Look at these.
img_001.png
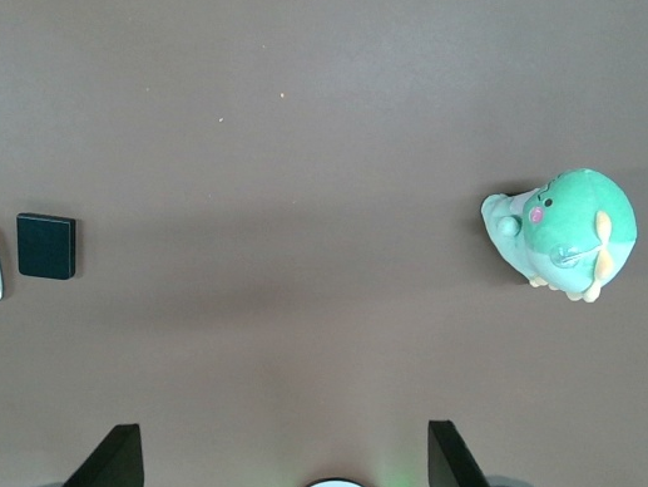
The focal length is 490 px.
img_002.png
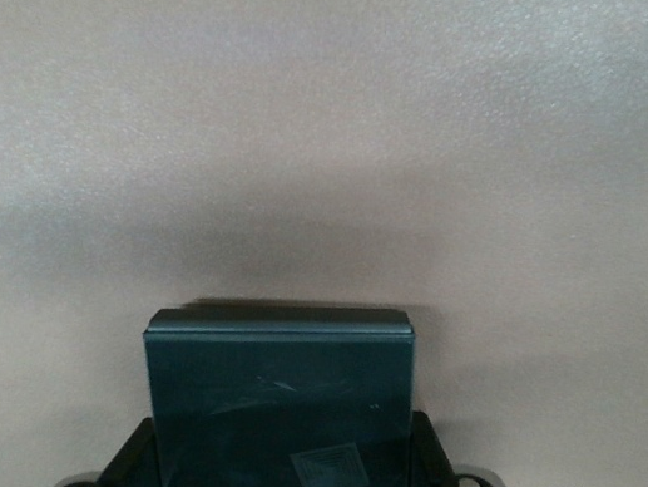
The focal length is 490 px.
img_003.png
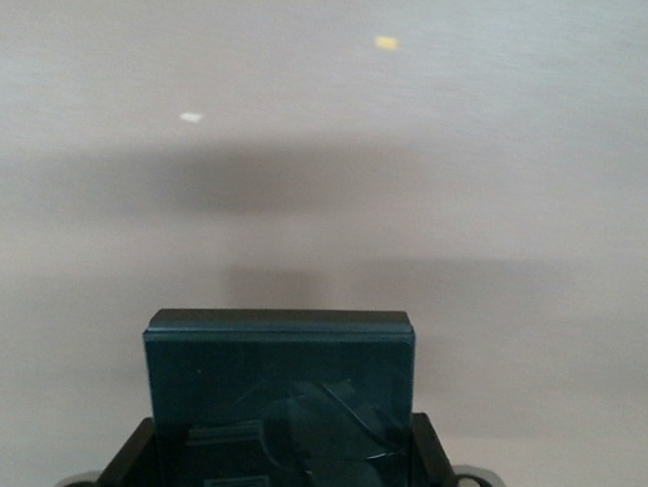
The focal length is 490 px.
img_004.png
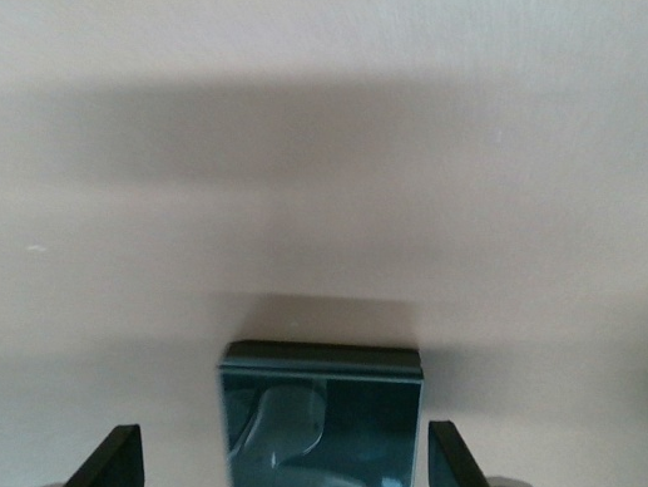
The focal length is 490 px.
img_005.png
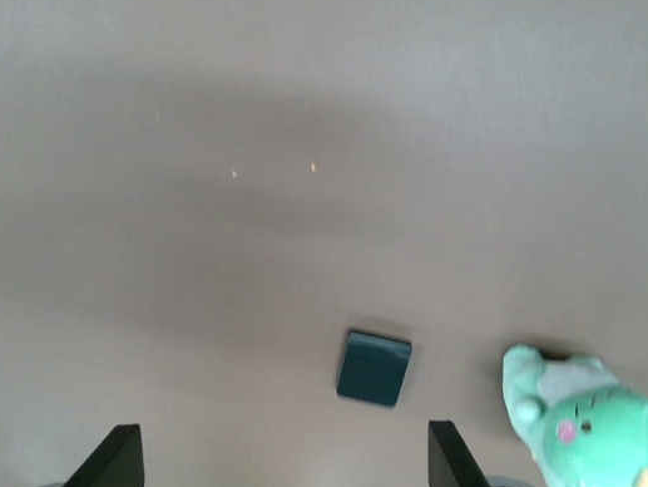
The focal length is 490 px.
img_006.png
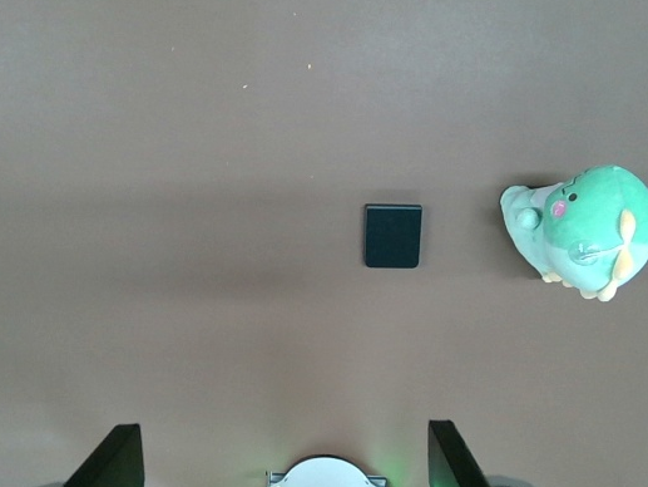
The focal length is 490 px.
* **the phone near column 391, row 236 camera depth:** 63 cm
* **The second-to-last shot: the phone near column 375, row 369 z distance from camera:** 54 cm
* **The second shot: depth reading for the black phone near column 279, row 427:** 13 cm
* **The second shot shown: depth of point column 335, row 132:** 13 cm
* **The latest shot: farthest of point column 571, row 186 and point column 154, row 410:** Point column 154, row 410
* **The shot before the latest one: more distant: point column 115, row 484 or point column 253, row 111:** Point column 253, row 111
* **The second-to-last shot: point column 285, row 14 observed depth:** 45 cm
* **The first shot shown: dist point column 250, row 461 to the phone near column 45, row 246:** 43 cm
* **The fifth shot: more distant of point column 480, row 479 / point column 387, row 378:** Point column 387, row 378
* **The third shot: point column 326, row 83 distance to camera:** 19 cm
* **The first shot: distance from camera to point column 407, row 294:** 66 cm
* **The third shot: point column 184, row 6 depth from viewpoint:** 19 cm
